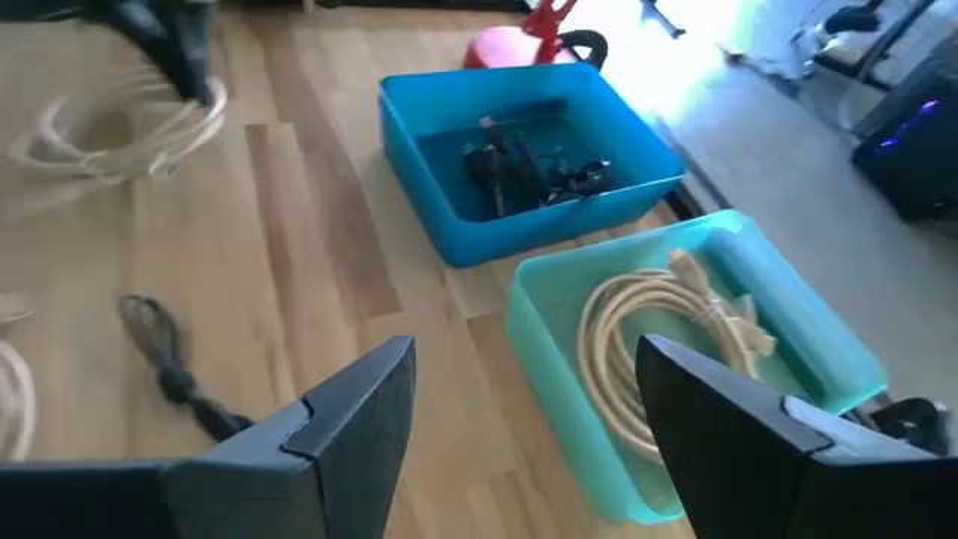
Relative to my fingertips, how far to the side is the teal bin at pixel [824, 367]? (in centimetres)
right by 27.5 cm
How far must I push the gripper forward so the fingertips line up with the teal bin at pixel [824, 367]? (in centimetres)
26.1 cm
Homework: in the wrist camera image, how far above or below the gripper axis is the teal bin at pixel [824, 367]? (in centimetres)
down by 16.7 cm
